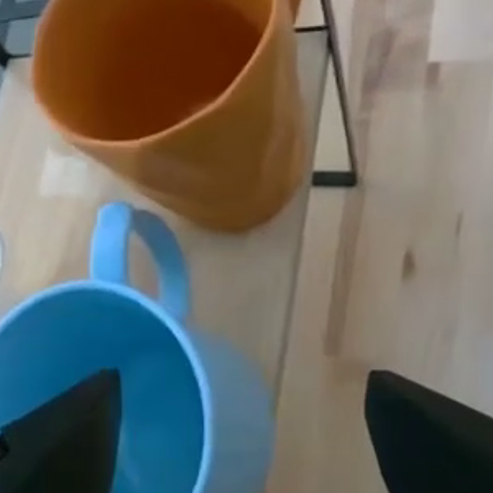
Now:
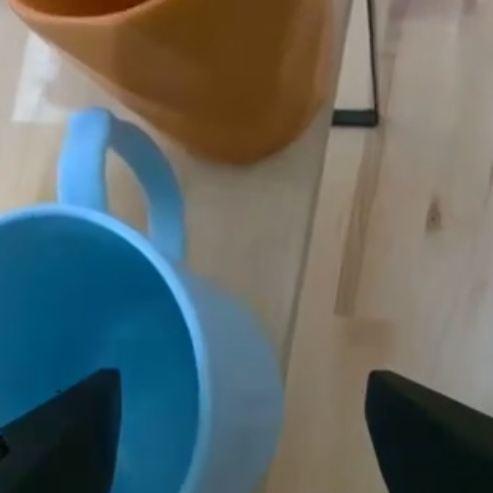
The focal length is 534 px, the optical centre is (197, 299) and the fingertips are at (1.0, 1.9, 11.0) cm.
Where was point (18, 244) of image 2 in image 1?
[61, 312]
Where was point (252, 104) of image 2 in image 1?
[242, 190]
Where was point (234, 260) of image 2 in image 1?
[231, 312]
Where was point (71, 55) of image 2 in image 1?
[103, 164]
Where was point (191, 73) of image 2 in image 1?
[195, 174]
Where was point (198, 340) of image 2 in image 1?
[202, 382]
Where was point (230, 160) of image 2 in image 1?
[226, 229]
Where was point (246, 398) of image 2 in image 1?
[243, 428]
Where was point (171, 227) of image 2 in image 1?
[179, 288]
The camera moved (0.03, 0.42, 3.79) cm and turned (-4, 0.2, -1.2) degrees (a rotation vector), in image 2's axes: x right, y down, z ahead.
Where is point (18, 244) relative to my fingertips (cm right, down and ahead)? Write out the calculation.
In image 1: (61, 312)
Lens distortion: small
Without the rotation = (61, 312) rotated by (4, -0.2, 1.2) degrees = (59, 272)
Parallax in x = 59 - 18 = 41 px
Pixels from centre = 59 - 197 = -138 px
Depth = (focal length * move right - pixels from centre * move ahead) / parallax = (534 * 0.03 - (-138) * 3.79) / 41 = (16.02 - (-523.02)) / 41 = 539.04 / 41 = 13.1 cm
Right of the camera = (x - centre x) * depth / focal length = (18 - 197) * 13.1 / 534 = -4.4 cm
Down from the camera = (y - centre y) * depth / focal length = (244 - 299) * 13.1 / 534 = -1.3 cm
Offset = (right, down, depth) - fingertips = (-4.4, -1.3, 13.1) - (1.0, 1.9, 11.0) = (-5.4, -3.2, 2.1) cm
Is that point where the fingertips would close? no
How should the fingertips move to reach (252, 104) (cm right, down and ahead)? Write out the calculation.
In image 1: (242, 190)
Lens distortion: small
Without the rotation = (242, 190) rotated by (4, -0.2, 1.2) degrees = (244, 152)
Parallax in y = 152 - 104 = 48 px
Pixels from centre = 152 - 299 = -147 px
Depth = (focal length * move down - pixels from centre * move ahead) / parallax = (534 * 0.42 - (-147) * 3.79) / 48 = (224.28 - (-557.13)) / 48 = 781.41 / 48 = 16.3 cm
Right of the camera = (x - centre x) * depth / focal length = (252 - 197) * 16.3 / 534 = 1.7 cm
Down from the camera = (y - centre y) * depth / focal length = (104 - 299) * 16.3 / 534 = -6.0 cm
Offset = (right, down, depth) - fingertips = (1.7, -6.0, 16.3) - (1.0, 1.9, 11.0) = (0.7, -7.9, 5.3) cm
Is that point where the fingertips would close? no
